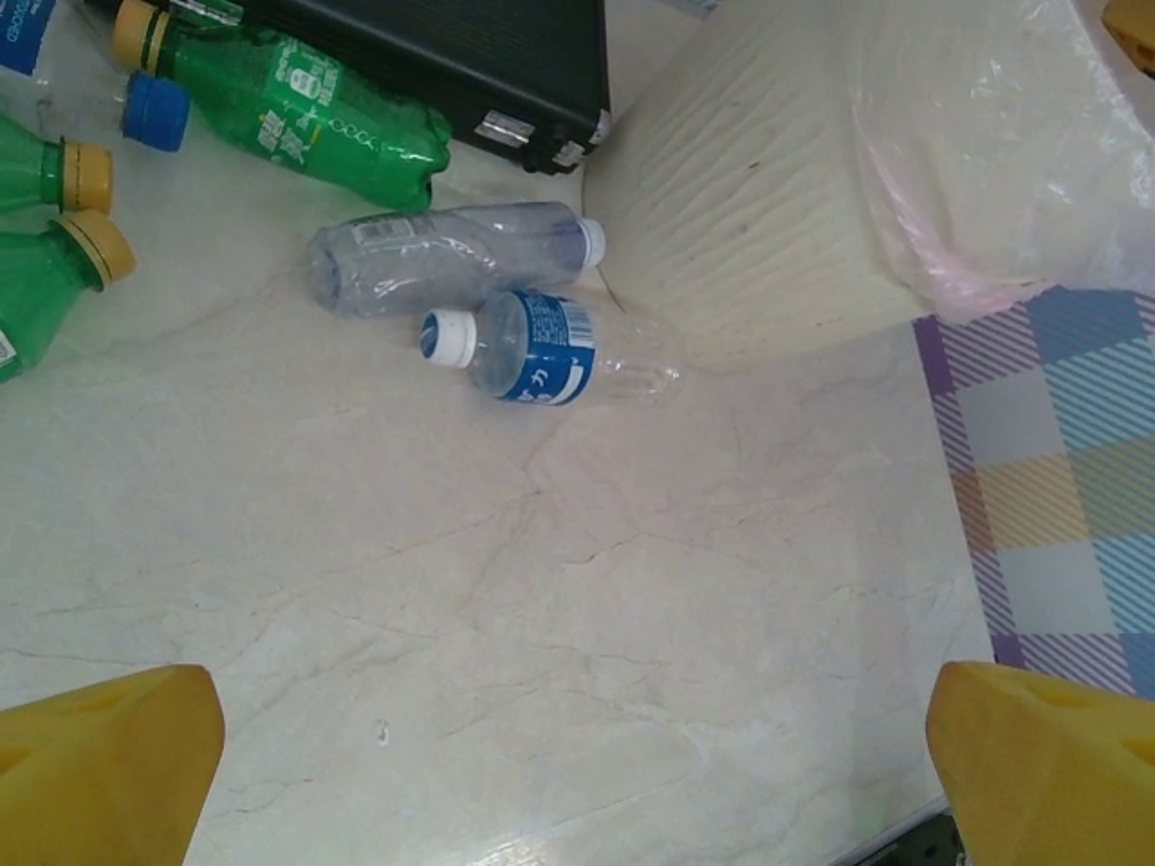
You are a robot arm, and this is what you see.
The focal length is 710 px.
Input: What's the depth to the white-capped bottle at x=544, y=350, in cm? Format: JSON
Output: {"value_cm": 38.3}
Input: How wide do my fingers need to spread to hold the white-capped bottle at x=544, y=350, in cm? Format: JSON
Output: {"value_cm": 6.1}
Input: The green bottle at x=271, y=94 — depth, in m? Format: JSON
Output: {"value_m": 0.338}
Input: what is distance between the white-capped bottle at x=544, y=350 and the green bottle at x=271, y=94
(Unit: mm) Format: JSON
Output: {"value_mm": 181}
